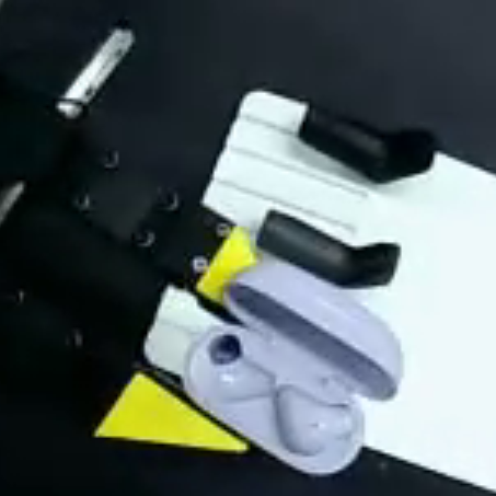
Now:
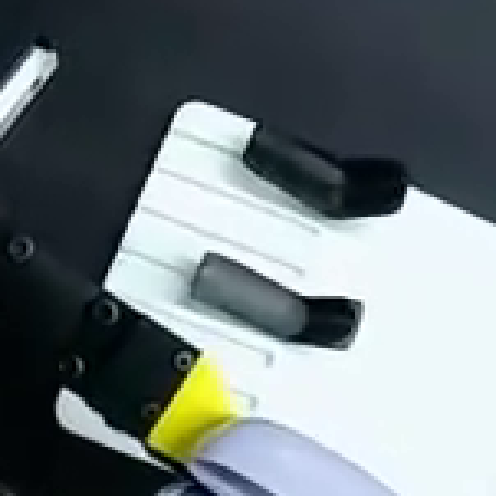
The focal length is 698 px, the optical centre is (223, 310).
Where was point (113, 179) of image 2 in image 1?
[192, 156]
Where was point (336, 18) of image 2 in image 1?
[377, 16]
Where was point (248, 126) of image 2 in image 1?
[301, 108]
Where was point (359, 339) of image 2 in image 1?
[397, 273]
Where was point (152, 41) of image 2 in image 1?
[219, 42]
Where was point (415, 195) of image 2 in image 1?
[443, 159]
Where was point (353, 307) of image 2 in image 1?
[392, 249]
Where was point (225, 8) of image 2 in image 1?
[281, 12]
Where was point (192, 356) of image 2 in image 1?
[227, 229]
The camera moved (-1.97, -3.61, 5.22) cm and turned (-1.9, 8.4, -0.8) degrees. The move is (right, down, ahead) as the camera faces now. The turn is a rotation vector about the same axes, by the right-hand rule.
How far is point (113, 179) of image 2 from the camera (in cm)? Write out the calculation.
Match in image 1: (192, 156)
Lens distortion: small
Without the rotation = (192, 156) rotated by (1.9, -8.4, 0.8) degrees = (90, 127)
Disparity in y = 127 - 179 = -52 px
Pixels from centre = 127 - 310 = -183 px
Depth = (focal length * move down - pixels from centre * move ahead) / disparity = (698 * (-3.61) - (-183) * 5.22) / (-52) = (-2519.78 - (-955.26)) / (-52) = -1564.52 / (-52) = 30.1 cm
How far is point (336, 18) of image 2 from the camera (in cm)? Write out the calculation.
Match in image 1: (377, 16)
Lens distortion: too large to triangulate
Estimated depth ~ 32.8 cm
